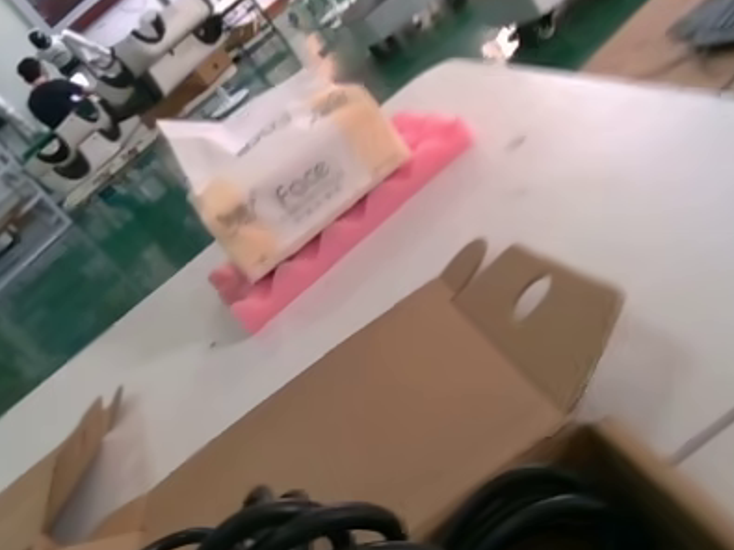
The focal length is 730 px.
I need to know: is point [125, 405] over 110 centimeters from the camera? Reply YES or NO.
NO
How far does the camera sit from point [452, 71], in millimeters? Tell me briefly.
In camera coordinates, point [452, 71] has a depth of 737 millimeters.
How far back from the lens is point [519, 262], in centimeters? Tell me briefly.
In camera coordinates, point [519, 262] has a depth of 36.3 centimeters.
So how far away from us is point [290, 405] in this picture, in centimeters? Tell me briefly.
The camera is separated from point [290, 405] by 43.3 centimeters.
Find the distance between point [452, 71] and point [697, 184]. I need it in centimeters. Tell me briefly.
The distance from point [452, 71] to point [697, 184] is 39.7 centimeters.
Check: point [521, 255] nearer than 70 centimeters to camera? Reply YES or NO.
YES
